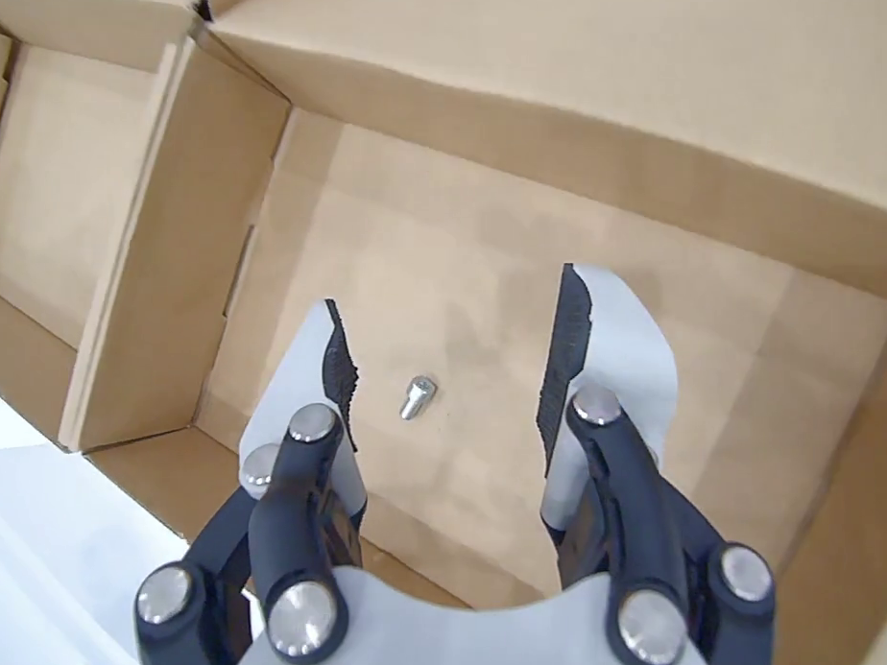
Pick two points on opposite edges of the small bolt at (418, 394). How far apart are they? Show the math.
Real size: about 2.5 cm
Edges: (404, 419), (429, 377)
Size in pixels = sqrt((429 - 404)^2 + (419 - 377)^2) = 49 px
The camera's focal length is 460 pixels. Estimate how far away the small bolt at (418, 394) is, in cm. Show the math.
Depth = focal length * real size / size in pixels = 460 * 2.5 / 49 = 23.5 cm
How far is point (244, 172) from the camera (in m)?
0.251
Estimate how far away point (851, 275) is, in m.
0.164
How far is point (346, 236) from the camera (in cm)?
25.0
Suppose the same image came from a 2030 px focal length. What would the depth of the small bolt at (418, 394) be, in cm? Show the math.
Depth = focal length * real size / size in pixels = 2030 * 2.5 / 49 = 103.6 cm
